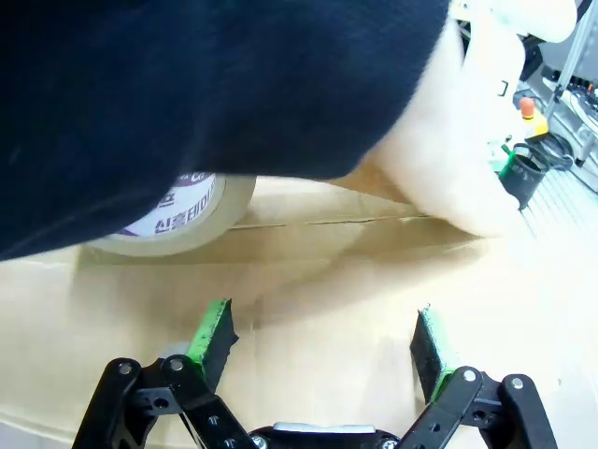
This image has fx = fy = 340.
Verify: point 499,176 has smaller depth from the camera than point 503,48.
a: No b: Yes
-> a: No
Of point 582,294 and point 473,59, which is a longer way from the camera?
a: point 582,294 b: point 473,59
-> b: point 473,59
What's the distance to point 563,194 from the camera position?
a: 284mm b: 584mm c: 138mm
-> b: 584mm
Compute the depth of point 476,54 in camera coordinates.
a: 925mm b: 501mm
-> b: 501mm
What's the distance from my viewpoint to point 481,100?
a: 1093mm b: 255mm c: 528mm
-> c: 528mm
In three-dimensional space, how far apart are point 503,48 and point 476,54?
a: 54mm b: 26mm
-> a: 54mm
